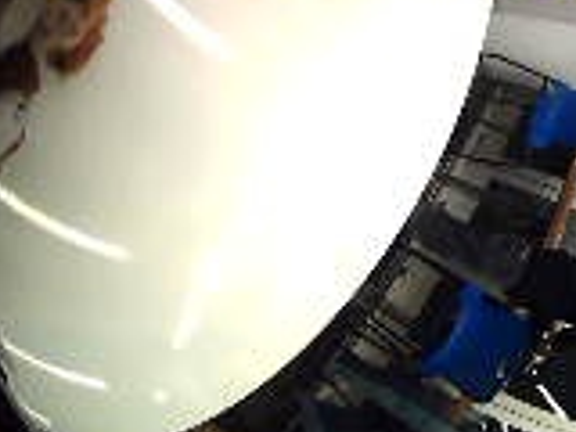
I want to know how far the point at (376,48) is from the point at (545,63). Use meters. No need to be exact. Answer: 2.33
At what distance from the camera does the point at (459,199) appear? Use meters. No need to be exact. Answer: 2.20
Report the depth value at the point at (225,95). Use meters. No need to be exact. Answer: 0.18
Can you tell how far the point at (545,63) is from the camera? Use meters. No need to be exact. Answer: 1.21
